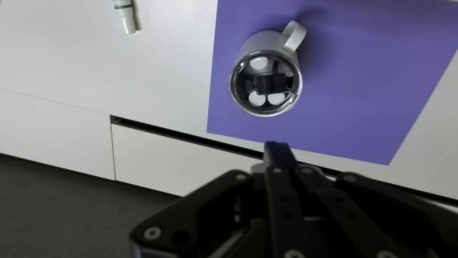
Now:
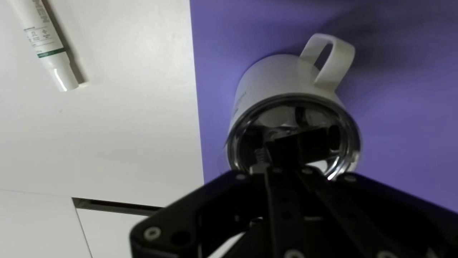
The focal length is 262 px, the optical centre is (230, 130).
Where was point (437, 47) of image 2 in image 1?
[366, 40]
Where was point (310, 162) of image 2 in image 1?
[275, 93]
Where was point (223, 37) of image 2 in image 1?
[236, 14]
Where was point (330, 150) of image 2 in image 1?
[287, 88]
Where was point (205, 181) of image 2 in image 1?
[209, 113]
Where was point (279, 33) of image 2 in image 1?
[272, 16]
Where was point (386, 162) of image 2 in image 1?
[330, 114]
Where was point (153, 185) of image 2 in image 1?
[171, 112]
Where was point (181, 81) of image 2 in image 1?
[204, 39]
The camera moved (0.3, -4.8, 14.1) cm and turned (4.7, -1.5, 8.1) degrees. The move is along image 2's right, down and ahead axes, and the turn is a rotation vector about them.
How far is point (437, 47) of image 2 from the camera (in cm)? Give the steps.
In image 1: (366, 40)
Lens distortion: small
Without the rotation = (366, 40) rotated by (-4.7, 1.5, -8.1) degrees = (359, 44)
Parallax in x = 359 − 437 = -78 px
Pixels from centre = 359 − 230 = 129 px
Depth = (focal length × move right − pixels from centre × move ahead) / parallax = (262 × 0.3 − 129 × 14.1) / (-78) = (78.6 − 1818.9) / (-78) = -1740.3 / (-78) = 22.3 cm
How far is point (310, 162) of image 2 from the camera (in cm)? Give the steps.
In image 1: (275, 93)
Lens distortion: small
Without the rotation = (275, 93) rotated by (-4.7, 1.5, -8.1) degrees = (277, 108)
Parallax in y = 108 − 162 = -54 px
Pixels from centre = 108 − 130 = -22 px
Depth = (focal length × move down − pixels from centre × move ahead) / parallax = (262 × (-4.8) − (-22) × 14.1) / (-54) = (-1257.6 − (-310.2)) / (-54) = -947.4 / (-54) = 17.5 cm
